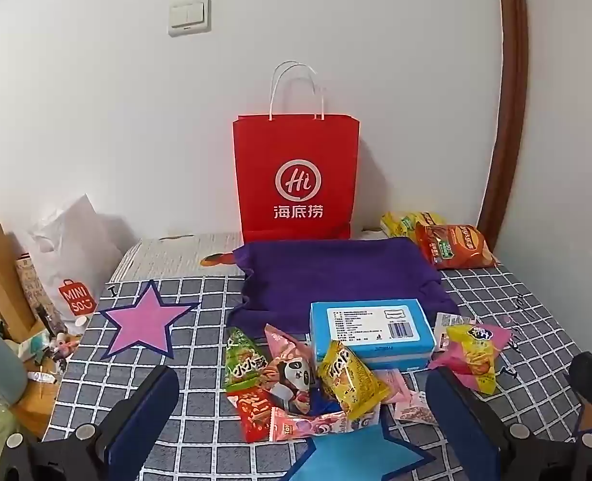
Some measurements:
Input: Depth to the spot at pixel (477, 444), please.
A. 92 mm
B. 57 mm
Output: B. 57 mm
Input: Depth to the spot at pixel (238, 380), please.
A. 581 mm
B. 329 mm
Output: B. 329 mm
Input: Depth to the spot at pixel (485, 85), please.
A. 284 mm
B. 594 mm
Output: B. 594 mm
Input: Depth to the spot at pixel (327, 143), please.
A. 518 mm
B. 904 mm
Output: A. 518 mm
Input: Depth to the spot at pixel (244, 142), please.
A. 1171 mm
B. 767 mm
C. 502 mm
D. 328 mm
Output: C. 502 mm
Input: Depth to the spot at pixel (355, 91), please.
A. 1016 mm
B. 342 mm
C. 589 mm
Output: C. 589 mm
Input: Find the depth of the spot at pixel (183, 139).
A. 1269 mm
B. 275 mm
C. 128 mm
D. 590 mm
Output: D. 590 mm
